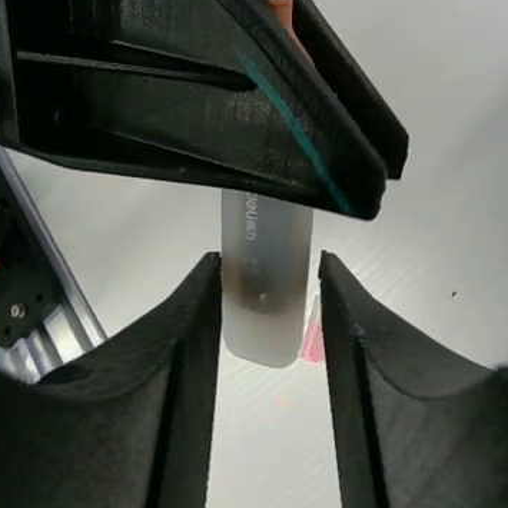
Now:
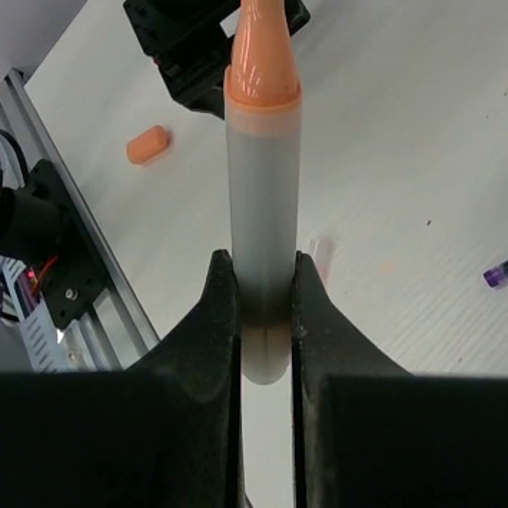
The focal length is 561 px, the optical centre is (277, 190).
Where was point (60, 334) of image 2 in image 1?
[5, 353]
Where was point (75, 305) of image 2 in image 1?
[22, 323]
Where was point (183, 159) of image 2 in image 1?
hidden
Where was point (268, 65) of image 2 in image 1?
moved
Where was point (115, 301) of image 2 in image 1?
[72, 324]
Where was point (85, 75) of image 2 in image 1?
hidden
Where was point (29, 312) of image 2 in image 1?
out of view
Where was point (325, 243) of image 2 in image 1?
hidden
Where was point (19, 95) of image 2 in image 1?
out of view
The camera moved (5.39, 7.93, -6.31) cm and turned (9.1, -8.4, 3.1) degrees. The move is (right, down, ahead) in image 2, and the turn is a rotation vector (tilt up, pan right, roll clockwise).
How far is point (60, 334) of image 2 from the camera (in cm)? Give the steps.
Same point in image 1: (5, 353)
Lens distortion: small
Corrected for the turn = (5, 353) rotated by (-9.1, 8.4, -3.1) degrees = (99, 455)
Shift in y = 455 - 334 = 121 px
Pixels from centre = 455 - 190 = 265 px
Depth = (focal length * move down - pixels from centre * move ahead) / shift = (561 * 7.93 - 265 * (-6.31)) / 121 = (4448.73 - (-1672.15)) / 121 = 6120.88 / 121 = 50.6 cm
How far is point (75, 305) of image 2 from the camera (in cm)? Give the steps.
Same point in image 1: (22, 323)
Lens distortion: small
Corrected for the turn = (22, 323) rotated by (-9.1, 8.4, -3.1) degrees = (115, 423)
Shift in y = 423 - 305 = 118 px
Pixels from centre = 423 - 190 = 233 px
Depth = (focal length * move down - pixels from centre * move ahead) / shift = (561 * 7.93 - 233 * (-6.31)) / 118 = (4448.73 - (-1470.23)) / 118 = 5918.96 / 118 = 50.2 cm
